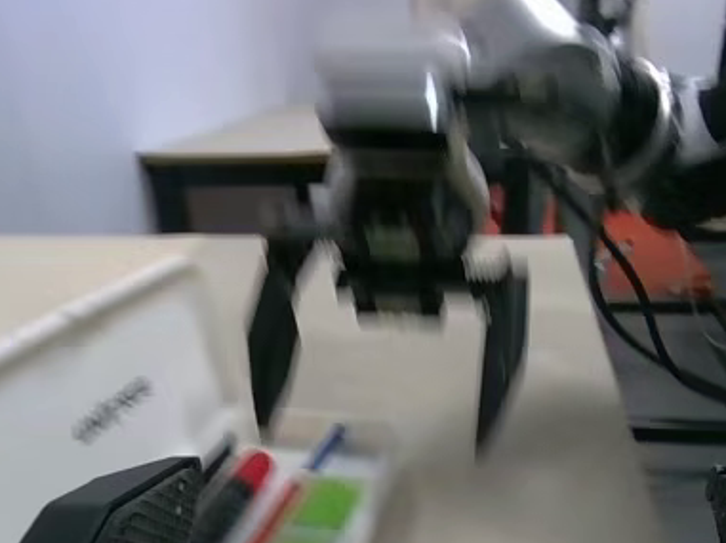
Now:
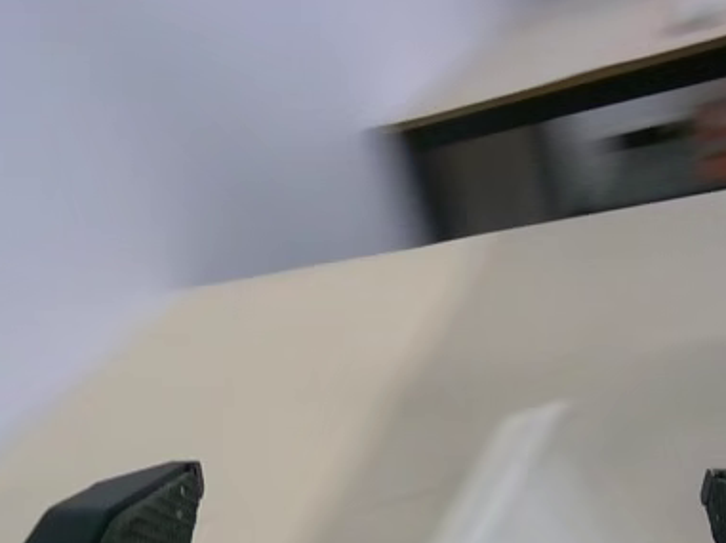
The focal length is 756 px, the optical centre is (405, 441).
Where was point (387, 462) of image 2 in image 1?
hidden
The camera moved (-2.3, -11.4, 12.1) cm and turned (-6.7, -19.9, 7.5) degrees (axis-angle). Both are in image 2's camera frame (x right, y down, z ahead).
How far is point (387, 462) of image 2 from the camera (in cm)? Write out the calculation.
Match in image 1: hidden, so can't triangulate
Depth by eye ≈ 44.0 cm
